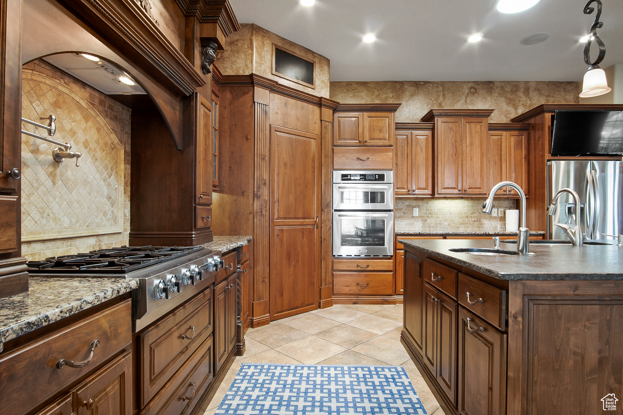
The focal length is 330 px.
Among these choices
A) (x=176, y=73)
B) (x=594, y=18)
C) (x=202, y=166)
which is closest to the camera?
(x=176, y=73)

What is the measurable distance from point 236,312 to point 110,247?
102 centimetres

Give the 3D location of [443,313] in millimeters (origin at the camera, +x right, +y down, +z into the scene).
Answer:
(759, 609, 1912)

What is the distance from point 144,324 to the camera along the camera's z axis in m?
1.15

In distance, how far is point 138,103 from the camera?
217 cm

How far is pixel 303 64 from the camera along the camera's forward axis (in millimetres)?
3947

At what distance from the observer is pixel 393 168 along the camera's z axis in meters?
4.17

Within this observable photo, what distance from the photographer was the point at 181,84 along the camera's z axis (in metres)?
2.13

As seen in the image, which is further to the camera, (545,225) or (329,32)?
(545,225)

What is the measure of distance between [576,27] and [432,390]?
392 centimetres

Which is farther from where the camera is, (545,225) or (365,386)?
(545,225)

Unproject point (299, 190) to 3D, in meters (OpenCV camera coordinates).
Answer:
(-0.14, -0.19, 3.69)

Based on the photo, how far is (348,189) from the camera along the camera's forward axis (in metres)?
4.11

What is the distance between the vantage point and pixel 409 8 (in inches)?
125

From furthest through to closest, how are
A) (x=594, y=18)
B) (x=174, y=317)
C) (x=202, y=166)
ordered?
(x=594, y=18)
(x=202, y=166)
(x=174, y=317)

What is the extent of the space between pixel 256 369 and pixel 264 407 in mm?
482

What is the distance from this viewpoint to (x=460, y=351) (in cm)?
167

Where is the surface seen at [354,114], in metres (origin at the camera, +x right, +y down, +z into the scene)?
(0.54, -1.16, 4.16)

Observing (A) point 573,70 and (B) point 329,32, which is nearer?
(B) point 329,32

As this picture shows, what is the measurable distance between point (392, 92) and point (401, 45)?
110cm

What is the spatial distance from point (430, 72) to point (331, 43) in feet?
5.40

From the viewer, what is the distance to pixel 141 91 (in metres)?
1.98

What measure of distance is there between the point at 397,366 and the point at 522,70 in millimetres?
4384
